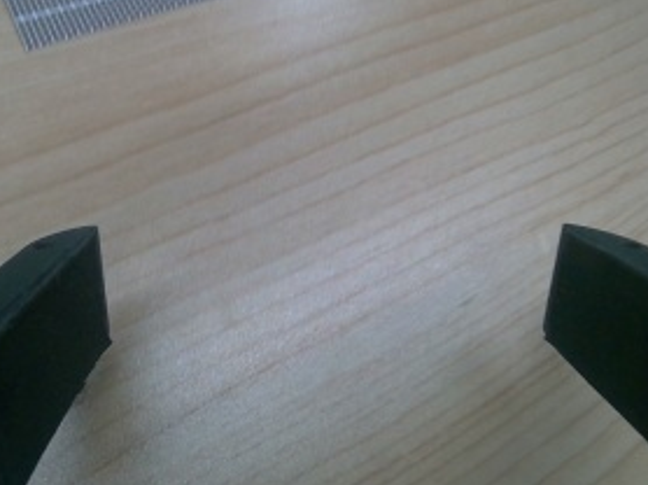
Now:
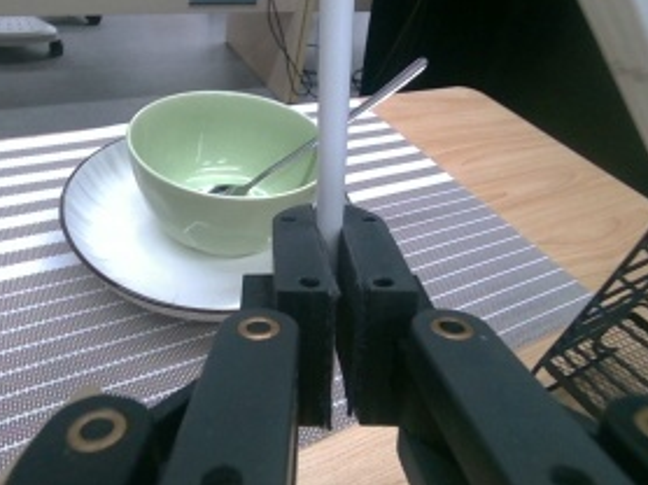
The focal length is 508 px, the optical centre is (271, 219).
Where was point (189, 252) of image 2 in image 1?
out of view
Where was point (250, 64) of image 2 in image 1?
out of view
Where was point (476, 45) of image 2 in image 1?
out of view
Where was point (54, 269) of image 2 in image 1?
out of view
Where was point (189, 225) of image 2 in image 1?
out of view
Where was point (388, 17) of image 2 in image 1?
out of view
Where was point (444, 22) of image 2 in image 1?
out of view
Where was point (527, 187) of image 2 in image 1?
out of view
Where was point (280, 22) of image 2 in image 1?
out of view
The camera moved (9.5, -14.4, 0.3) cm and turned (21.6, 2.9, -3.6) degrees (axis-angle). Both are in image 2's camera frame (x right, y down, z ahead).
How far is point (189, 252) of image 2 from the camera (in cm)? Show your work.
Match in image 1: out of view, so can't triangulate
Depth ≈ 30.9 cm
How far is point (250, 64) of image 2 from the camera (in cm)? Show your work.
Match in image 1: out of view, so can't triangulate
Depth ≈ 189.9 cm
